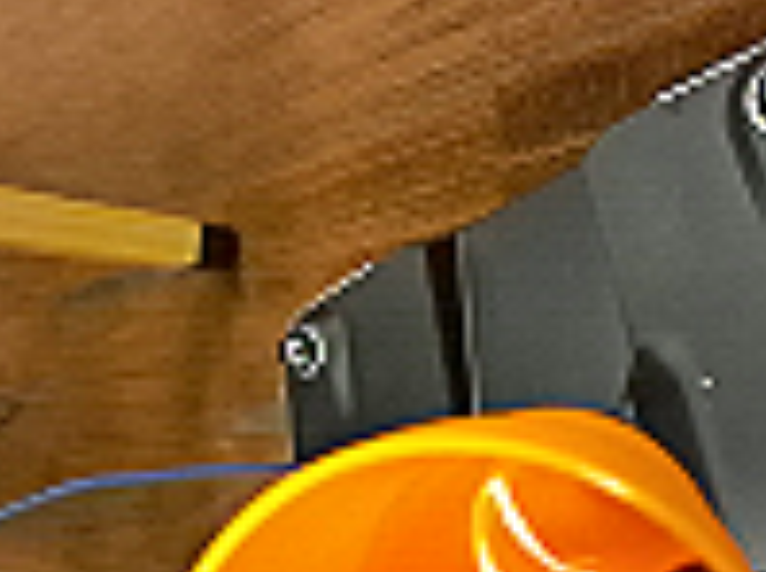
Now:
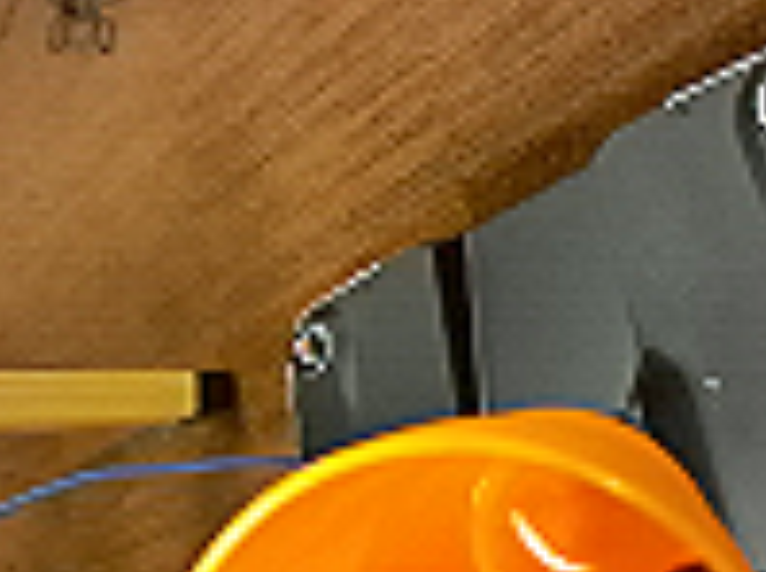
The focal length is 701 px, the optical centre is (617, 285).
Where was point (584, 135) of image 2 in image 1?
[630, 70]
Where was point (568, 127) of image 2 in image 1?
[617, 57]
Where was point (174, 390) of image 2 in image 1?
[175, 237]
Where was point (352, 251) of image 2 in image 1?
[374, 137]
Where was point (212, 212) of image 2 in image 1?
[239, 63]
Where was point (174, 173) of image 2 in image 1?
[205, 13]
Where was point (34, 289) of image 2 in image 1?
[50, 103]
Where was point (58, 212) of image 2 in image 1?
[82, 28]
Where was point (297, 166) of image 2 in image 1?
[332, 34]
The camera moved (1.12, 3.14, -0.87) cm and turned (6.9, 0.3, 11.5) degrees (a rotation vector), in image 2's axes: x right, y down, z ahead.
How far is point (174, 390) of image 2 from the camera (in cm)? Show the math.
Same point in image 1: (175, 237)
Lens distortion: small
Corrected for the turn = (175, 237) rotated by (-6.9, -0.3, -11.5) degrees = (175, 411)
Parallax in y = 411 − 390 = 21 px
Pixels from centre = 411 − 285 = 126 px
Depth = (focal length × move down − pixels from centre × move ahead) ÷ parallax = (701 × 3.14 − 126 × (-0.87)) ÷ 21 = (2201.14 − (-109.62)) ÷ 21 = 2310.76 ÷ 21 = 110.0 cm
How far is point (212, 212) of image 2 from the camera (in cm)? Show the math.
Same point in image 1: (239, 63)
Lens distortion: small
Corrected for the turn = (239, 63) rotated by (-6.9, -0.3, -11.5) degrees = (216, 229)
Parallax in y = 229 − 212 = 17 px
Pixels from centre = 229 − 285 = -56 px
Depth = (focal length × move down − pixels from centre × move ahead) ÷ parallax = (701 × 3.14 − (-56) × (-0.87)) ÷ 17 = (2201.14 − 48.72) ÷ 17 = 2152.42 ÷ 17 = 126.6 cm
